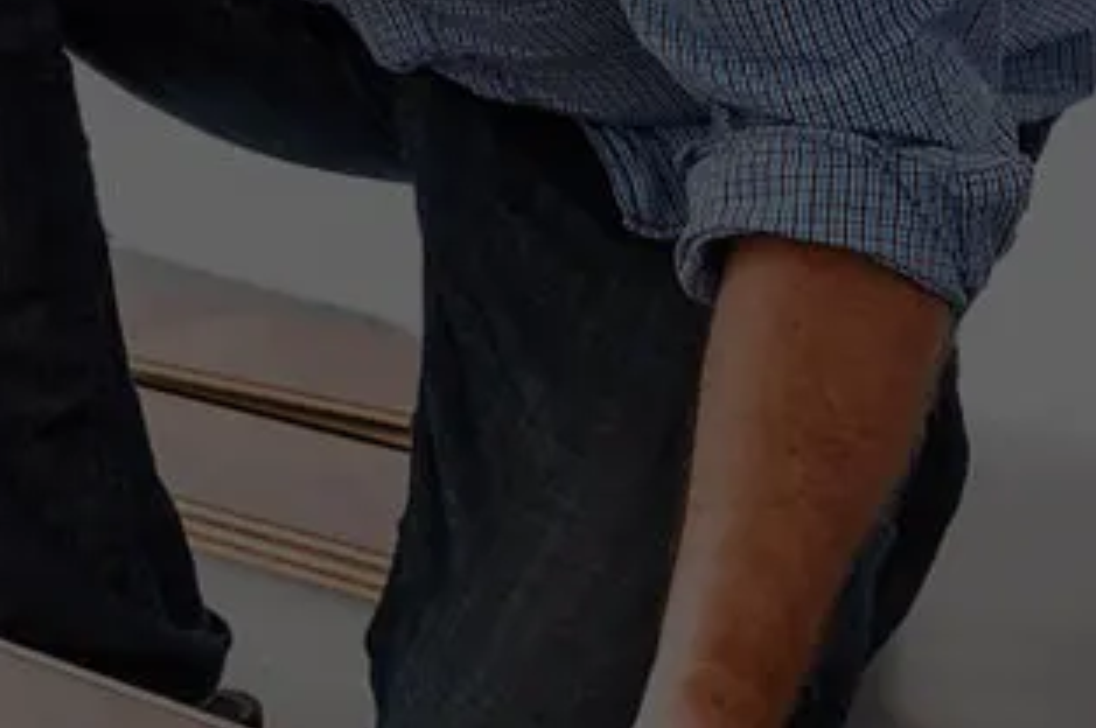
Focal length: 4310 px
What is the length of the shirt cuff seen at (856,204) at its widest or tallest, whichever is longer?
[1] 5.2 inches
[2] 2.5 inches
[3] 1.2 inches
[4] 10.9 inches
1
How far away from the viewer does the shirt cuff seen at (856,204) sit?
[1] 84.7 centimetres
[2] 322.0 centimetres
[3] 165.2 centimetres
3
